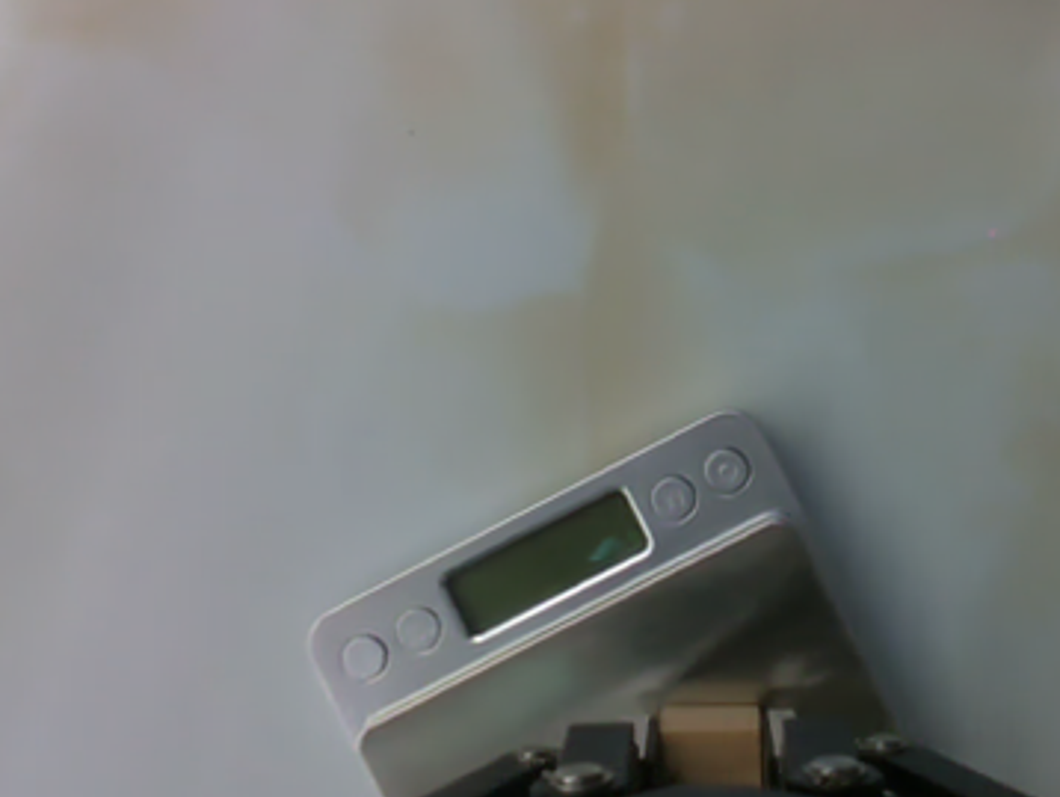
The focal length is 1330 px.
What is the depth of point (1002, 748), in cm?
28.3
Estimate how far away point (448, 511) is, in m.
0.288
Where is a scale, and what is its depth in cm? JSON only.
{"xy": [635, 602], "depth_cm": 27.1}
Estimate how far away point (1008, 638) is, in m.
0.283
